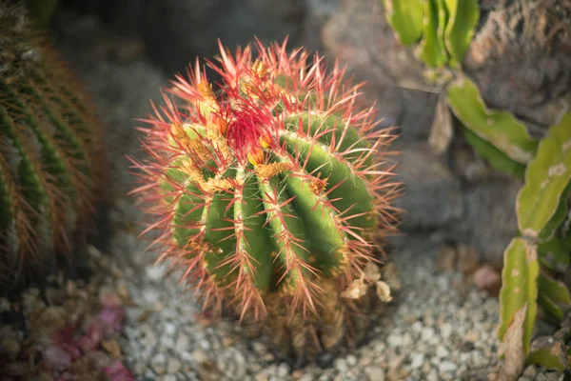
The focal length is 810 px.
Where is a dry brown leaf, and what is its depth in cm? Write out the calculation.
Pixel: (441, 128)
Endpoints: (439, 153), (443, 95)
Span in pixels = √((443 - 439)² + (153 - 95)²) = 58 px
True span ≈ 5.9 cm
Distance = focal length · true span / span in pixels = 810 · 5.9 / 58 = 82.4 cm
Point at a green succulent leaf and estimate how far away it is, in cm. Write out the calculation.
Pixel: (519, 289)
Endpoints: (521, 238), (525, 353)
Span in pixels = √((525 - 521)² + (353 - 238)²) = 115 px
True span ≈ 9.9 cm
Distance = focal length · true span / span in pixels = 810 · 9.9 / 115 = 69.7 cm
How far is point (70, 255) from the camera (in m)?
0.80
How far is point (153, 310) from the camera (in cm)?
79.8
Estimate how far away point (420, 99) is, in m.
0.83
